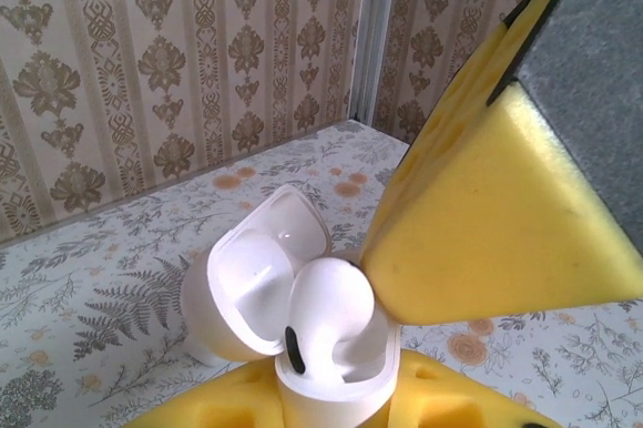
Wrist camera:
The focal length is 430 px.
> How far should the jaws open to grab the earbud at (332, 299)?
13 mm
> How long would the earbud at (332, 299) be if I held it up to a ruler?
20 mm
> What depth does the camera see the lid at (236, 288) at?
(A) 47 mm
(B) 107 mm
(C) 162 mm
(D) 71 mm
D
> How far is the lid at (236, 288) from the earbud at (332, 299)?
16 mm
